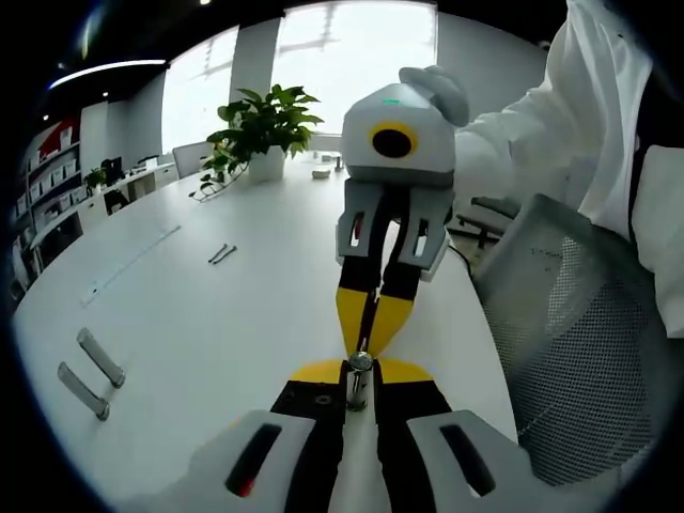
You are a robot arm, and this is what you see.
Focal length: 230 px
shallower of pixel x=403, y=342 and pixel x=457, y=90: pixel x=457, y=90
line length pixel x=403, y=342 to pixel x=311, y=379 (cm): 13.6
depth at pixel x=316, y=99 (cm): 60.1
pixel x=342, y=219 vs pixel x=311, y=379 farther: pixel x=342, y=219
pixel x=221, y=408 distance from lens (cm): 12.3
